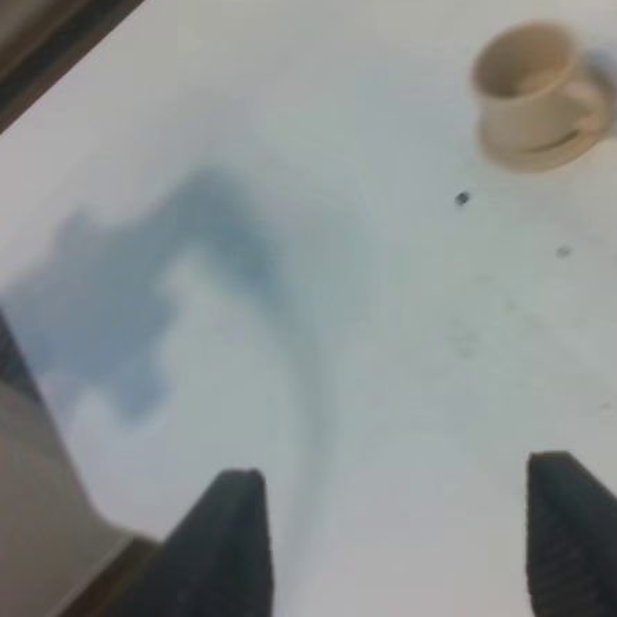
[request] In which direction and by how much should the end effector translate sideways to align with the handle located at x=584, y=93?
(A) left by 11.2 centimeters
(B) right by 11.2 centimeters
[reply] (B)
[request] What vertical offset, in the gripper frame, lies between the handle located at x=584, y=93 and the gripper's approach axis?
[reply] Up by 0.4 centimeters
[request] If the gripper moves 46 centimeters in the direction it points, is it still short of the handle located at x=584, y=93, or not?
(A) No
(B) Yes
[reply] (A)
